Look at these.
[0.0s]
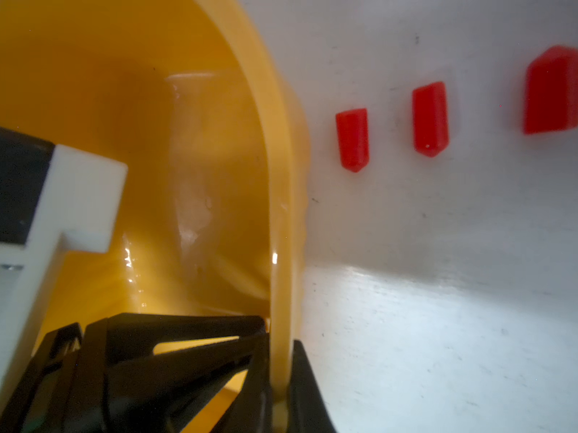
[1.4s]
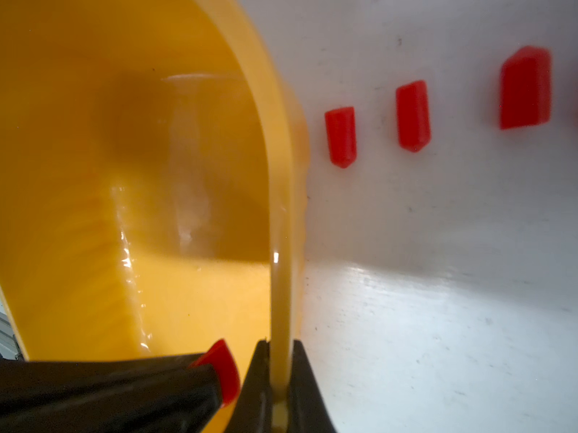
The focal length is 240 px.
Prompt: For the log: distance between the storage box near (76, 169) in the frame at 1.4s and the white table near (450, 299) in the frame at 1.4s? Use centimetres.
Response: Looks like 22.0 centimetres.

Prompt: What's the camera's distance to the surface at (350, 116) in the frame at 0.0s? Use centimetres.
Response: I'd estimate 10.5 centimetres.

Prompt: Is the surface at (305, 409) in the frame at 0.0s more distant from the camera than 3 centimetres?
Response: yes

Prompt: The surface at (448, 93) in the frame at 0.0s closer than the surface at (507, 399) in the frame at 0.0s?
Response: yes

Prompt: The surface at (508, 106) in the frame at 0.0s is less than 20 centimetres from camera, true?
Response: yes

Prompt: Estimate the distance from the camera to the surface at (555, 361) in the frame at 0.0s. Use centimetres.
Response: It's roughly 11.1 centimetres from the lens.

